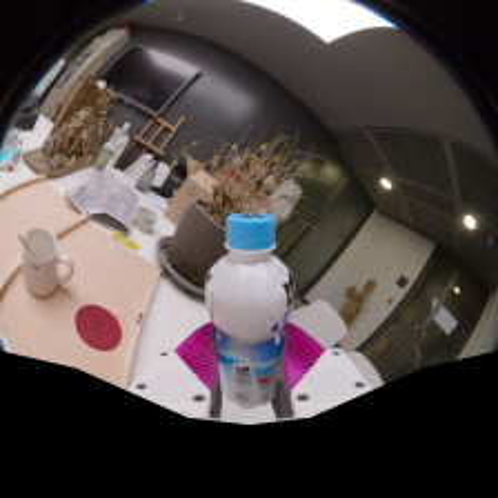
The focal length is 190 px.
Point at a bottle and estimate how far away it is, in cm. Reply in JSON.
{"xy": [250, 312], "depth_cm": 9.4}
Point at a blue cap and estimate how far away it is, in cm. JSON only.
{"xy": [252, 230], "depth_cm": 9.5}
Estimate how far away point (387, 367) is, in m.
2.038
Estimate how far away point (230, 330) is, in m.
0.101
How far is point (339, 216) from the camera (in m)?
3.456
